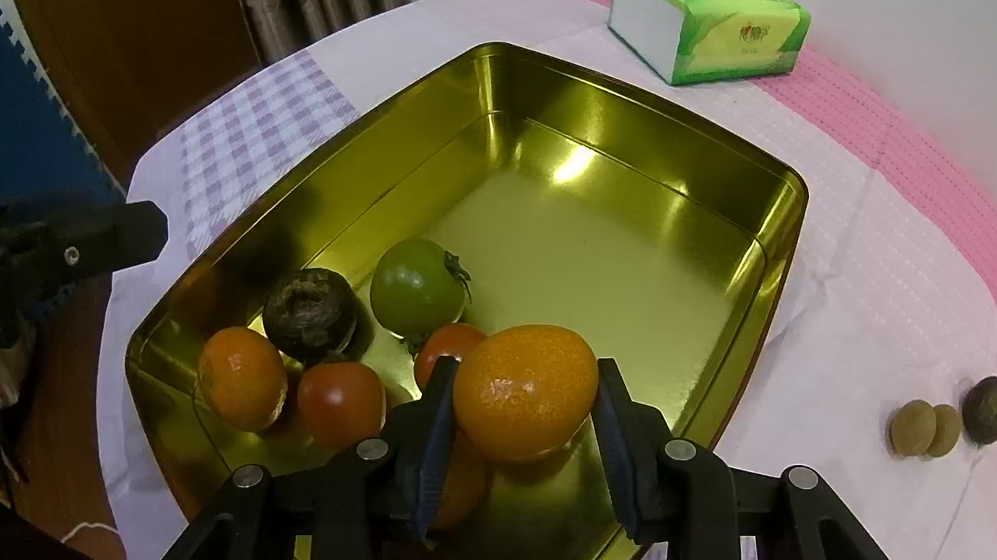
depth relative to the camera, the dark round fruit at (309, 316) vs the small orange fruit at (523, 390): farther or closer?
Farther.

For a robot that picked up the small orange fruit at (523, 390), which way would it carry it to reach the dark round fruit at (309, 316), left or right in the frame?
Left.

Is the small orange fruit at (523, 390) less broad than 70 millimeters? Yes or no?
Yes.

